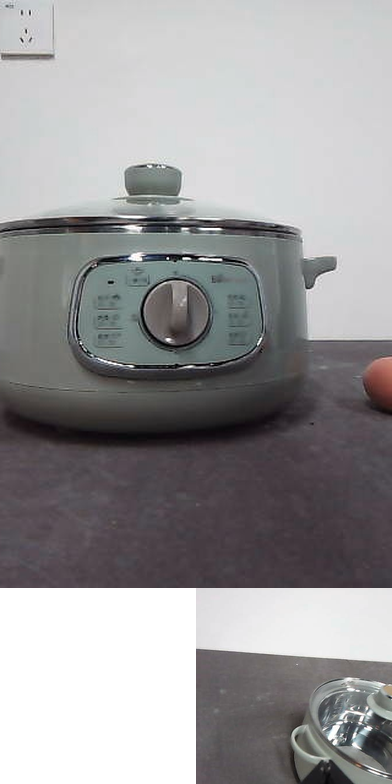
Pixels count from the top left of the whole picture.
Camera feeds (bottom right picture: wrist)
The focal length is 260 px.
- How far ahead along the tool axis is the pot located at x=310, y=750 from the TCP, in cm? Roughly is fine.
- Around 22cm to go.
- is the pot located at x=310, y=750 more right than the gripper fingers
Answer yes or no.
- no
